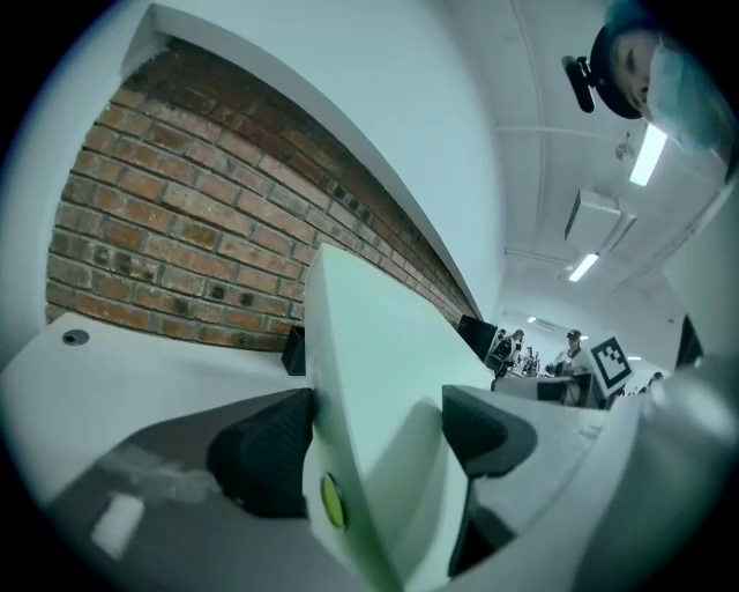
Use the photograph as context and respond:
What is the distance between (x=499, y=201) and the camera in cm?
158.6

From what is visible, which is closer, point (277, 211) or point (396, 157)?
point (277, 211)

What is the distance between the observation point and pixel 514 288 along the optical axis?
12.010ft

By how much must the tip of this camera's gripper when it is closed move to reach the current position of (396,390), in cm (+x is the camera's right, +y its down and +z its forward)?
(0.5, -0.2, -1.9)

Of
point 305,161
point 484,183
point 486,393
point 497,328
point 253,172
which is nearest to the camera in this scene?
point 486,393

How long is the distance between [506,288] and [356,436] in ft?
16.540

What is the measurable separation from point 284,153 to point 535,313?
5281 mm

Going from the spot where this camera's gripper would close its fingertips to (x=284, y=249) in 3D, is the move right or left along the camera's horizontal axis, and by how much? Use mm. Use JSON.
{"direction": "left", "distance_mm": 256}

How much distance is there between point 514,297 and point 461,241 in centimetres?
410.4

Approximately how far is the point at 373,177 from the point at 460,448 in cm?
73.4

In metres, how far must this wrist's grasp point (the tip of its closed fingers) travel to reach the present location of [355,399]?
0.041

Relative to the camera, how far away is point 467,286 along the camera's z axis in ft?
4.410

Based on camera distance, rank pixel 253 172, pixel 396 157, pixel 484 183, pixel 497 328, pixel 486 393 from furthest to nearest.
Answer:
pixel 497 328 → pixel 484 183 → pixel 396 157 → pixel 253 172 → pixel 486 393

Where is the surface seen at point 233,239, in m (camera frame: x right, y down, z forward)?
(-0.340, -0.144, 0.348)

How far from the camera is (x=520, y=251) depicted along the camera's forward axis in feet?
8.462

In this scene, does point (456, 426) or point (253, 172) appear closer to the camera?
point (456, 426)

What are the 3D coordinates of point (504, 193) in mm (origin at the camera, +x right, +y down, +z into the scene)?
(1649, -1327, 1693)

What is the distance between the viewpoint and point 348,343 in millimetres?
97

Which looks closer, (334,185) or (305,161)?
(305,161)

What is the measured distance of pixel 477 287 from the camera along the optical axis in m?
1.647

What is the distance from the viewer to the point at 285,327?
51.1 cm

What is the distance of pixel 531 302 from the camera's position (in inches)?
135.32

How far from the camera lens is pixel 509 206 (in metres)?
2.052

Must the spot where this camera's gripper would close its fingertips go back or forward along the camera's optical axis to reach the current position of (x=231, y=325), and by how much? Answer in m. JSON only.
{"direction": "forward", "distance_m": 0.281}

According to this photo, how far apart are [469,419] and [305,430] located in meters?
0.077

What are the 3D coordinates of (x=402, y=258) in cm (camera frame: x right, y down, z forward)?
(14.4, -19.8, 83.6)

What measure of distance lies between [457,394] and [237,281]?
1.648ft
